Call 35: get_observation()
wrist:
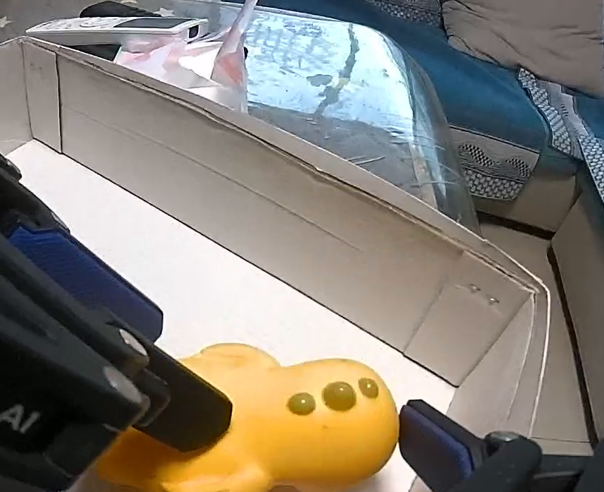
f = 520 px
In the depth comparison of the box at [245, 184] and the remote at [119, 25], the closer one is the box.
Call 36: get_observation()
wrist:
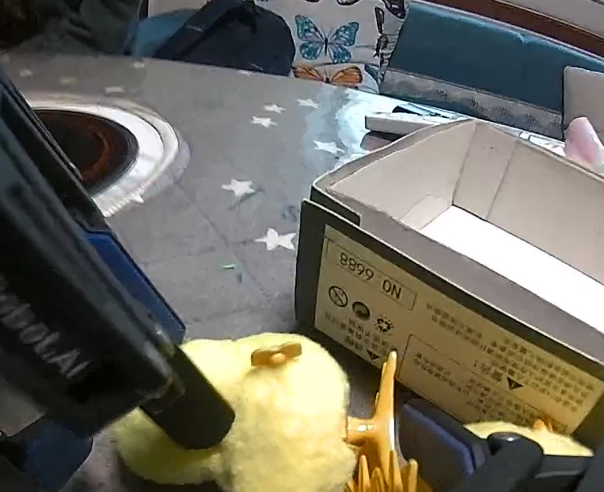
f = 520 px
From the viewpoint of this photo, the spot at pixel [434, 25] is 1695 mm away.
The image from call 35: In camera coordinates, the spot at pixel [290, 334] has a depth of 219 mm.
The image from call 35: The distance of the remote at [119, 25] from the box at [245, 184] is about 210 mm.
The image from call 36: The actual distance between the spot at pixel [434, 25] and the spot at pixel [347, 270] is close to 1751 mm.
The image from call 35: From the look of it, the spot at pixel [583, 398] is 1072 mm from the camera.
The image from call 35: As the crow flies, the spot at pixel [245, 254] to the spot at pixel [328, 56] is 269 mm.
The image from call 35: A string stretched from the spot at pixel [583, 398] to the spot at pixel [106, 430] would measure 1265 mm.
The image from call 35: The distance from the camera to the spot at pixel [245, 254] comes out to 240 mm.
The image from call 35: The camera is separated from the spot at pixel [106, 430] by 73 mm.
